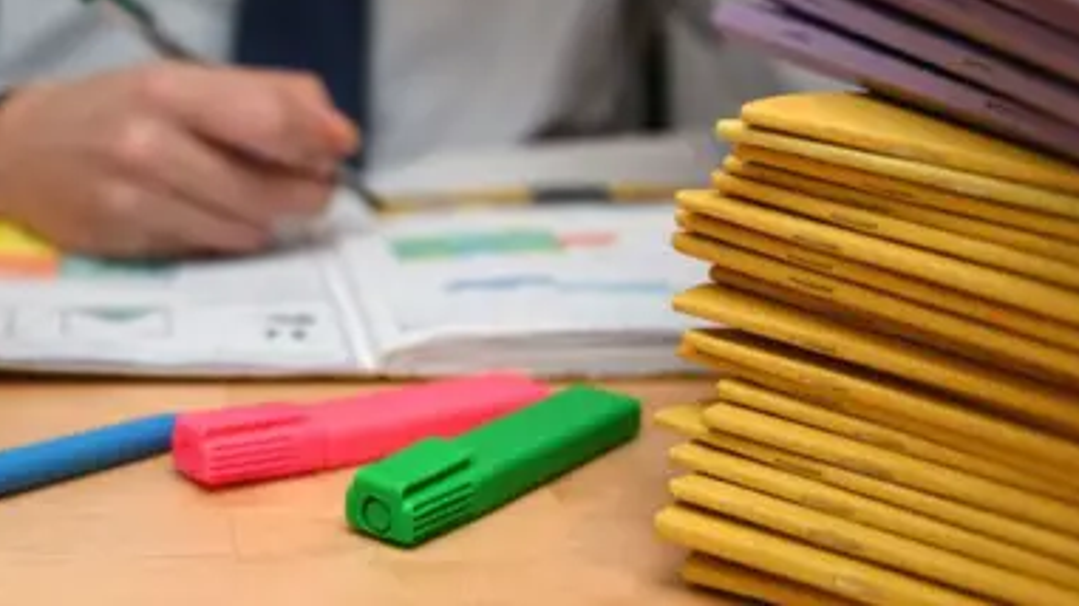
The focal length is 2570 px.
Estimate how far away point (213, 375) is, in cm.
87.6
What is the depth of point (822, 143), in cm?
70.1
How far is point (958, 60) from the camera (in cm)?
70.4
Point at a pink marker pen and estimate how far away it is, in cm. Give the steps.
Position in the image: (338, 429)
Opposite edges: (177, 457), (550, 389)
Span in the image = √((550 − 177)² + (457 − 389)²) = 379 px
True span ≈ 11.9 cm
Distance from the camera = focal length × true span / span in the image = 2570 × 11.9 / 379 = 80.7 cm
